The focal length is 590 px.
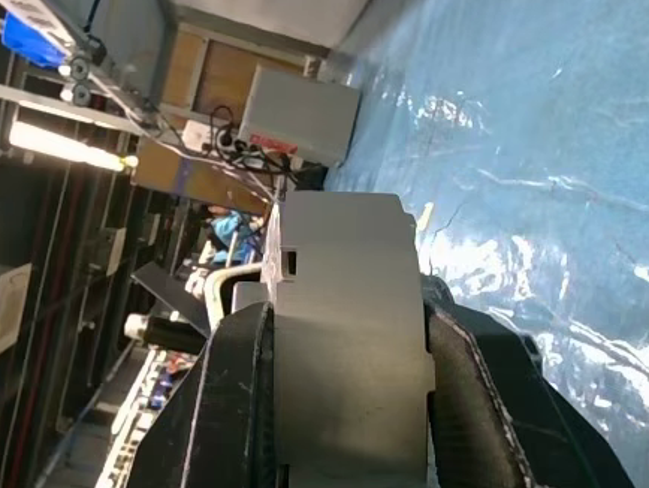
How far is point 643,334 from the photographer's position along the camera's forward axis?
7.69 inches

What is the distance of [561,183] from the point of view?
0.893 ft

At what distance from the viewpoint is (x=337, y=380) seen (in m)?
0.083

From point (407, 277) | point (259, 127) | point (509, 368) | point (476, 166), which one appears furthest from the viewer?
point (259, 127)

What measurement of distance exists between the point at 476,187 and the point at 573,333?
5.99 inches

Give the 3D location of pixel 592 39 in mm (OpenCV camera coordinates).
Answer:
(123, -94, 284)

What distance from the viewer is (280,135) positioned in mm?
903

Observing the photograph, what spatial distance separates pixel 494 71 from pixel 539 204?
0.468 ft

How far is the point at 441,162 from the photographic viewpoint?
0.444 metres

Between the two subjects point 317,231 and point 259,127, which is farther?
point 259,127

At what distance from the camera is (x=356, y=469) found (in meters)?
0.084

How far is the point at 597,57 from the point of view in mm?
277

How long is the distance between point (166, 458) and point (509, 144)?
0.308 m

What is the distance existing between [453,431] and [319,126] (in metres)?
0.854

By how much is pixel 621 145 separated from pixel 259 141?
709 millimetres

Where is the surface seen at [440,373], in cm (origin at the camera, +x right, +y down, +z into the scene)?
(1.6, 1.8, 8.3)

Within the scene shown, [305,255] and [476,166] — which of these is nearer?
[305,255]

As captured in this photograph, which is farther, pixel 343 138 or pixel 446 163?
pixel 343 138

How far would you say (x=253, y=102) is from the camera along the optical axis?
895 millimetres

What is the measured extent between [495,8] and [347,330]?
395mm

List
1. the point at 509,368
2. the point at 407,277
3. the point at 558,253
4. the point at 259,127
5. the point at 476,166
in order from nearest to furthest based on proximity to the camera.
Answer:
the point at 509,368 < the point at 407,277 < the point at 558,253 < the point at 476,166 < the point at 259,127

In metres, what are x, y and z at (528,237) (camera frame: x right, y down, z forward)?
(0.096, -0.003, 0.286)

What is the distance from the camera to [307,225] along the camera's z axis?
0.324ft
